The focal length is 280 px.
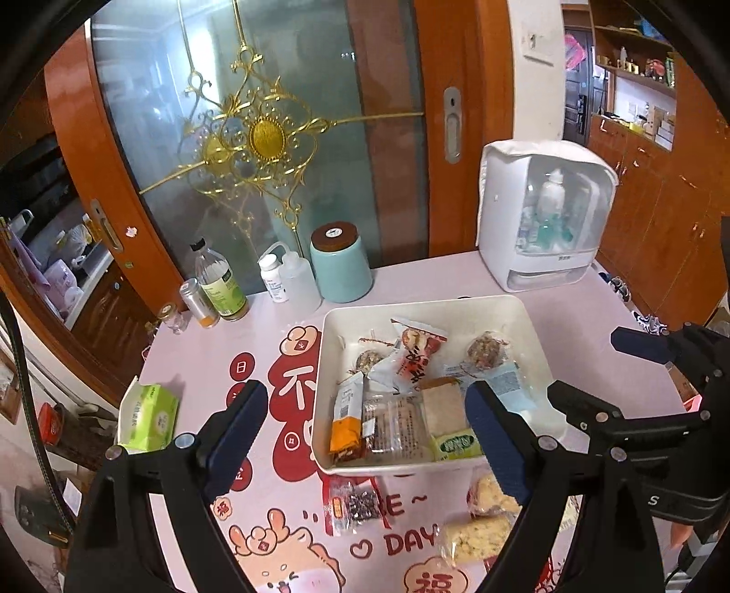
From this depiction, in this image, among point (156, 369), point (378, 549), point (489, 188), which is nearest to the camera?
point (378, 549)

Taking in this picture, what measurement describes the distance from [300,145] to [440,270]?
39.3 centimetres

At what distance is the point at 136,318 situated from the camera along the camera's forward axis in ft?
4.017

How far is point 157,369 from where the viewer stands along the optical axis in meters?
0.508

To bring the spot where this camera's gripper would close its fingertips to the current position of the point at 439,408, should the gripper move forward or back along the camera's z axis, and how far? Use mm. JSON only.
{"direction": "forward", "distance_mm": 232}

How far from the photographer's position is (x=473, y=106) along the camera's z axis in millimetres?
404

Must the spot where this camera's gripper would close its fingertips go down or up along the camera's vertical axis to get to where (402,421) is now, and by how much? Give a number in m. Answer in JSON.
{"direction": "down", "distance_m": 0.112}

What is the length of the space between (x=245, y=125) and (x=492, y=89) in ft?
1.527

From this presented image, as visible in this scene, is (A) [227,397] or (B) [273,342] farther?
(B) [273,342]

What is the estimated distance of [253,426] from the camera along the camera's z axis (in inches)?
3.83

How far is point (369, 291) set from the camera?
58.5 cm

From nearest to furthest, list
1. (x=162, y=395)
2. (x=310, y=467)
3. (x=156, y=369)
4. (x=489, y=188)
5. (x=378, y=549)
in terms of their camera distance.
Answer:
(x=378, y=549)
(x=310, y=467)
(x=162, y=395)
(x=489, y=188)
(x=156, y=369)

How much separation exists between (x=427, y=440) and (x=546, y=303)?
386 millimetres

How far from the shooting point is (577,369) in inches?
15.17

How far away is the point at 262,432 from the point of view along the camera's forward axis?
0.399m

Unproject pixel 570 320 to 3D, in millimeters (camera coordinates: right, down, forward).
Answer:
(424, 23, 458)

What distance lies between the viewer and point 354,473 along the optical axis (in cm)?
29.7

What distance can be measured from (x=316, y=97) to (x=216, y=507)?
27.51 inches

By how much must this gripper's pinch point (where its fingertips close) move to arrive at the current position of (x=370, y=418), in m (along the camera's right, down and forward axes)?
(0.011, 0.111, 0.225)

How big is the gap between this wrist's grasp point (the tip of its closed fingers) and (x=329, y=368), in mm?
283

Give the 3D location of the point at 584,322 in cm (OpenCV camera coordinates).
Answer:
(45.9, 2.8, 44.7)

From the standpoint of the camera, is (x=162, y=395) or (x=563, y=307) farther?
(x=563, y=307)

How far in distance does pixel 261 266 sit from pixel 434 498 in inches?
20.06

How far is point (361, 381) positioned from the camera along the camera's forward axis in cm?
40.8

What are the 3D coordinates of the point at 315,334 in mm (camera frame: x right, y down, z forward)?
(-89, 47, 525)

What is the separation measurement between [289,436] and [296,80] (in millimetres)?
591
